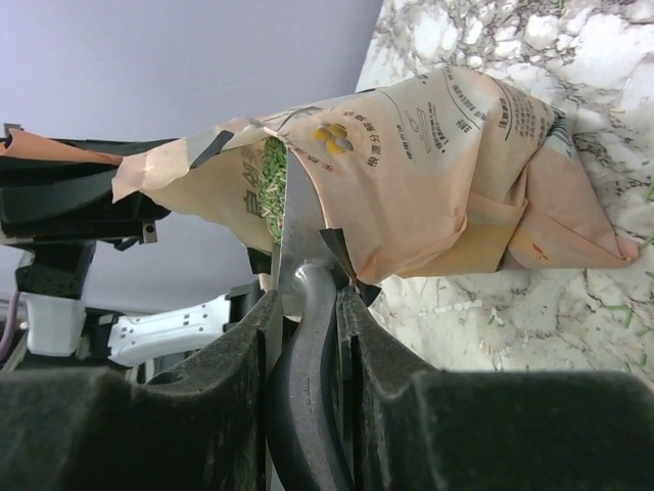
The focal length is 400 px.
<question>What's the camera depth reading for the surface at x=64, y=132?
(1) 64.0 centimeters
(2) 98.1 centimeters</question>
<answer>1</answer>
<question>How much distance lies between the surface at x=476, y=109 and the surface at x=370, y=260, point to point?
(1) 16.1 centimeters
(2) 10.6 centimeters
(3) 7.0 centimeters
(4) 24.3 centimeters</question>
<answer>2</answer>
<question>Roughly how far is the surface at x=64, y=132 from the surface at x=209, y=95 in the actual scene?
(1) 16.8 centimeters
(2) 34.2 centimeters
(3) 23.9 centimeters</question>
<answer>3</answer>
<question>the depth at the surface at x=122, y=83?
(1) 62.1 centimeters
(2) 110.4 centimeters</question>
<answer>1</answer>
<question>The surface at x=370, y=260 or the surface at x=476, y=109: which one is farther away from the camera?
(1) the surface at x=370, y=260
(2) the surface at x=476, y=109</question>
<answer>2</answer>
